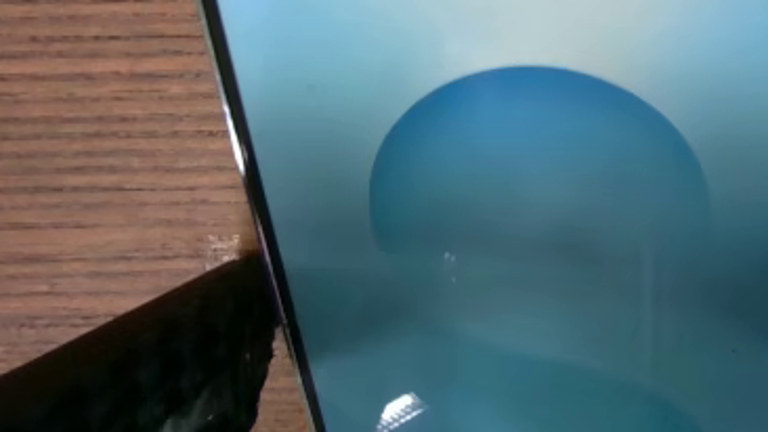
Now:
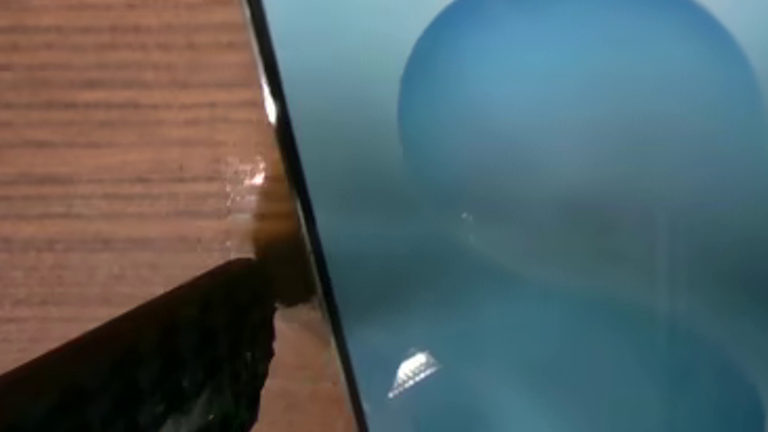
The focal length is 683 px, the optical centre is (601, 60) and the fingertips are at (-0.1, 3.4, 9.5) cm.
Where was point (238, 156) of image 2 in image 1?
[217, 235]
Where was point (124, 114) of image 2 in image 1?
[109, 197]
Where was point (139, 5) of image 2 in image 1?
[125, 97]
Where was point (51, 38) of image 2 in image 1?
[40, 129]
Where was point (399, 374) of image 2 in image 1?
[384, 417]
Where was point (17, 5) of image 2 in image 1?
[9, 98]
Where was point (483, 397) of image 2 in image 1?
out of view
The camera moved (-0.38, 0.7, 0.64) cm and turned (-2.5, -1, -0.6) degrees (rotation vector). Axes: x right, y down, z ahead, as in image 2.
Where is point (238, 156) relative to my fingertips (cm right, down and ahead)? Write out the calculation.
In image 1: (217, 235)
Lens distortion: small
Corrected for the turn = (217, 235) rotated by (2.5, 1, 0.6) degrees = (235, 198)
Disparity in y = 198 - 156 = 42 px
Pixels from centre = 198 - 60 = 138 px
Depth = (focal length * move down - pixels from centre * move ahead) / disparity = (683 * 0.7 - 138 * 0.64) / 42 = (478.1 - 88.32) / 42 = 389.78 / 42 = 9.3 cm
Right of the camera = (x - centre x) * depth / focal length = (238 - 601) * 9.3 / 683 = -4.9 cm
Down from the camera = (y - centre y) * depth / focal length = (156 - 60) * 9.3 / 683 = 1.3 cm
From the fingertips = (right, down, depth) - fingertips = (-4.9, 1.3, 9.3) - (-0.1, 3.4, 9.5) = (-4.8, -2.1, -0.2) cm
Is that point where the fingertips would close? no
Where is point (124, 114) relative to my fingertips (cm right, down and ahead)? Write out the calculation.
In image 1: (109, 197)
Lens distortion: small
Corrected for the turn = (109, 197) rotated by (2.5, 1, 0.6) degrees = (129, 160)
Disparity in y = 160 - 114 = 46 px
Pixels from centre = 160 - 60 = 100 px
Depth = (focal length * move down - pixels from centre * move ahead) / disparity = (683 * 0.7 - 100 * 0.64) / 46 = (478.1 - 64) / 46 = 414.1 / 46 = 9.0 cm
Right of the camera = (x - centre x) * depth / focal length = (124 - 601) * 9.0 / 683 = -6.3 cm
Down from the camera = (y - centre y) * depth / focal length = (114 - 60) * 9.0 / 683 = 0.7 cm
From the fingertips = (right, down, depth) - fingertips = (-6.3, 0.7, 9.0) - (-0.1, 3.4, 9.5) = (-6.2, -2.7, -0.5) cm
Is that point where the fingertips would close? no
